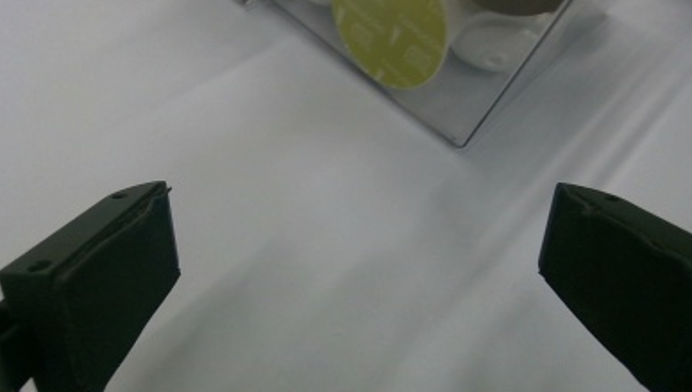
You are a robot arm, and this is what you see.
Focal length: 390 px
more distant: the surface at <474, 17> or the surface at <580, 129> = The surface at <580, 129>.
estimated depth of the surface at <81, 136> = 0.141m.
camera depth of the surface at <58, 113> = 0.145m.
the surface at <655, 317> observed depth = 0.064m.
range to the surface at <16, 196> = 0.127m.
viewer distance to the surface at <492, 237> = 0.137m.
